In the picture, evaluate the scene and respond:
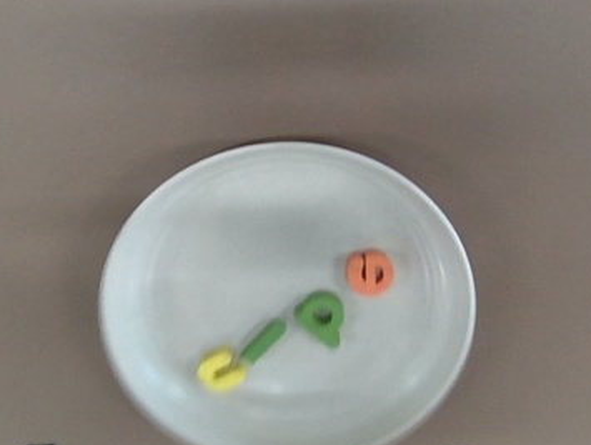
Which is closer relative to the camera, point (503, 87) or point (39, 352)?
point (503, 87)

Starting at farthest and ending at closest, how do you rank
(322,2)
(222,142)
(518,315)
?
(518,315)
(222,142)
(322,2)

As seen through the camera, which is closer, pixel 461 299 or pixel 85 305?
pixel 461 299

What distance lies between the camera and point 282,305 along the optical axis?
36.3cm

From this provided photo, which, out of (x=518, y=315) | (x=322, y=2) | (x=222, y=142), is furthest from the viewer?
(x=518, y=315)

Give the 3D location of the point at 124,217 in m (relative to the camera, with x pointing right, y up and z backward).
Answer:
(-0.093, 0.003, -0.350)

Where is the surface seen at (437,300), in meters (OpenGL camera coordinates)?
(0.077, -0.043, -0.351)

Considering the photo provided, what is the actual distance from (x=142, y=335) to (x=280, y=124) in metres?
0.14

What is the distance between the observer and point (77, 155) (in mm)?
337

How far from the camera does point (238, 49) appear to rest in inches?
12.39

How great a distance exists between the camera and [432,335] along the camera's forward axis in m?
0.36

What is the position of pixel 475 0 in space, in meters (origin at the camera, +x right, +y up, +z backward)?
(0.085, 0.105, -0.304)

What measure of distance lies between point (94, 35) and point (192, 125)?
6.4 cm

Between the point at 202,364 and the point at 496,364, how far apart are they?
0.17 m

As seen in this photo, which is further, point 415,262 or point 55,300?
point 55,300

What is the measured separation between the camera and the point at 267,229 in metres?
0.34

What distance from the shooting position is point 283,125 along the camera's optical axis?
0.33 m

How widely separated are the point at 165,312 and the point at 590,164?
9.52 inches

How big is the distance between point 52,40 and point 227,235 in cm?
13.0

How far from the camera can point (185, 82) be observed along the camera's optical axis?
1.053ft

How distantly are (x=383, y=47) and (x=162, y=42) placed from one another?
108mm

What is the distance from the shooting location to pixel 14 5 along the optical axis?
1.013 feet

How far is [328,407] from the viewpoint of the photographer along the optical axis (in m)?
0.39
